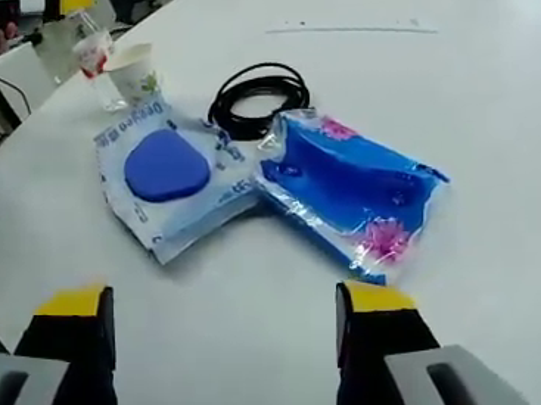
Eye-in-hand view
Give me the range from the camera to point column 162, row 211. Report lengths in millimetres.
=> Depth: 252 mm.
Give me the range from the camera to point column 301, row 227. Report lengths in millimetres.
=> Depth: 220 mm.
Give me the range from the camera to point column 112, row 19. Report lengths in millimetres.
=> Depth: 3257 mm.
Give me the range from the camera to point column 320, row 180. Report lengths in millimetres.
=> Depth: 227 mm.
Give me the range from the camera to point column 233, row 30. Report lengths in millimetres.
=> Depth: 511 mm.
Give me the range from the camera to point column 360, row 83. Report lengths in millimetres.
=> Depth: 330 mm.
